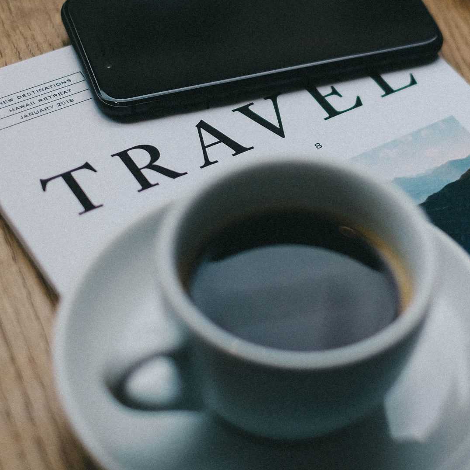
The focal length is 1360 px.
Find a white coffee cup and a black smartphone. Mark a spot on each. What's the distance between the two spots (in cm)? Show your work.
White coffee cup: at (265, 369), depth ≈ 37.0 cm
Black smartphone: at (249, 29), depth ≈ 54.1 cm
Difference across the image ≈ 10.0 cm
Depth difference = 54.1 - 37.0 = 17.1 cm
Straight-line distance = √(difference across the image² + depth difference²) = √(10.0² + 17.1²) = 19.8 cm
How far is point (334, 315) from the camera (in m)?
0.409
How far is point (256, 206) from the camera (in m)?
0.415
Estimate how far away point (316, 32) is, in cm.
54.2
